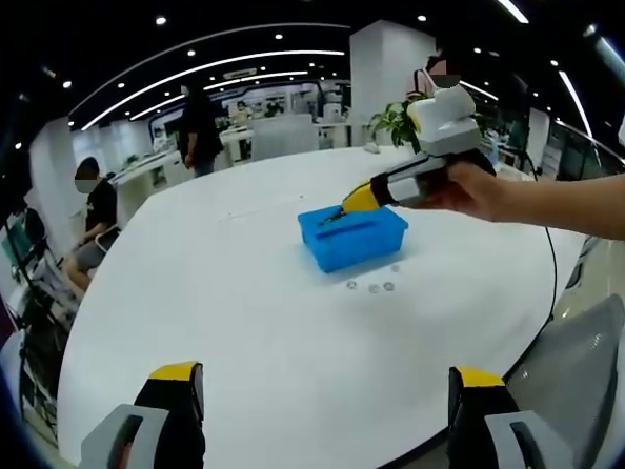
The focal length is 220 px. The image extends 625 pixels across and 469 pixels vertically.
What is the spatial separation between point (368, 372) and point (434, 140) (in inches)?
10.28

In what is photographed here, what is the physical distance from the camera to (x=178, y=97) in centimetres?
335.7

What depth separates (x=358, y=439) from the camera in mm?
146

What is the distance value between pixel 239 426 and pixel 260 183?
0.694 metres

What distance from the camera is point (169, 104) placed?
3344 mm

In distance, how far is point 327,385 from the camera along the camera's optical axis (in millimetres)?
203

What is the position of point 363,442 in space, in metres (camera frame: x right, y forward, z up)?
(0.046, 0.142, -0.201)

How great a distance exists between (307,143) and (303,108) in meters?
3.047

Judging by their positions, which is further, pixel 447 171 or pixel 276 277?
pixel 276 277

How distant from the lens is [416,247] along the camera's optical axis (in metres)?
0.388

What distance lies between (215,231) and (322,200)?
0.923 ft

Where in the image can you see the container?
(353, 236)

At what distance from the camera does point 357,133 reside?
2.680 meters

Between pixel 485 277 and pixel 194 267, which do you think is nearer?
pixel 485 277

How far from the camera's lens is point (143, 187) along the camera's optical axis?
2214 millimetres

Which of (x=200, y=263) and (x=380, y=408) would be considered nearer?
(x=380, y=408)

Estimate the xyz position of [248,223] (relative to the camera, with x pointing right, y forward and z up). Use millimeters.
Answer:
(-151, 513, 28)

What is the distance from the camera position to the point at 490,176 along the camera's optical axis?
17.8 cm
